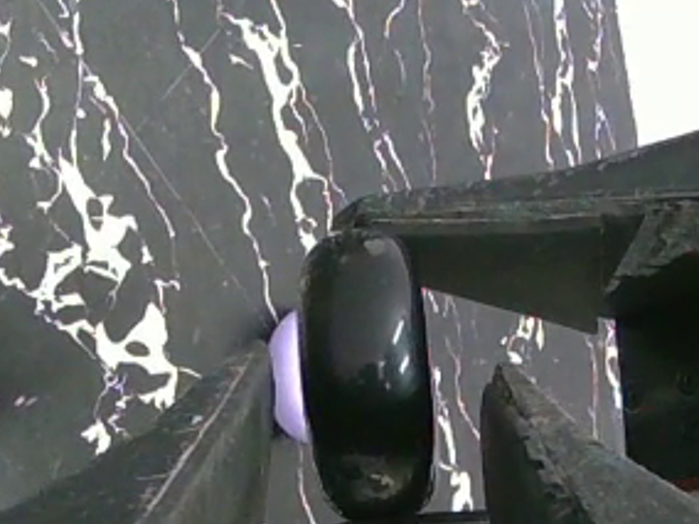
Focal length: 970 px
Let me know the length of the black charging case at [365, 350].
4.3 cm
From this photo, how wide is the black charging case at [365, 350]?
1.9 cm
